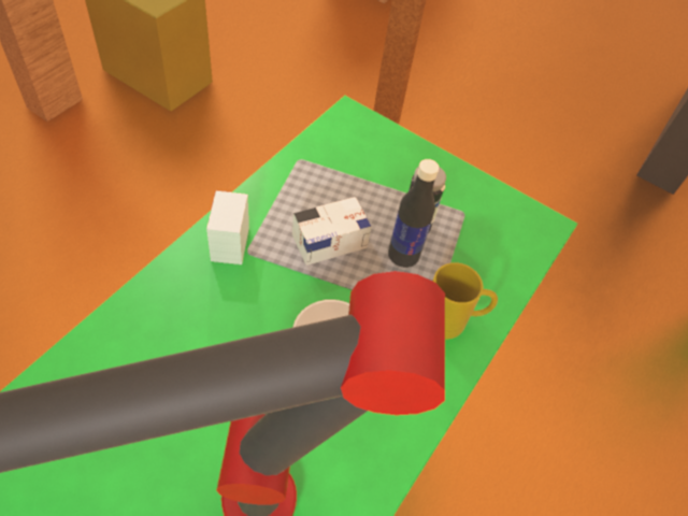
Input: am i right that the bottle @ (x=414, y=217) is further from camera than the point at (x=295, y=497)
(Y/N)
Output: Y
Input: am i right that the box @ (x=228, y=227) is further from camera than the point at (x=67, y=143)
(Y/N)
Output: N
Input: am i right that the point at (x=255, y=380) is further from camera than the mug @ (x=461, y=290)
(Y/N)
Output: N
Input: am i right that the point at (x=237, y=240) is further from camera than the point at (x=289, y=411)
(Y/N)
Output: Y
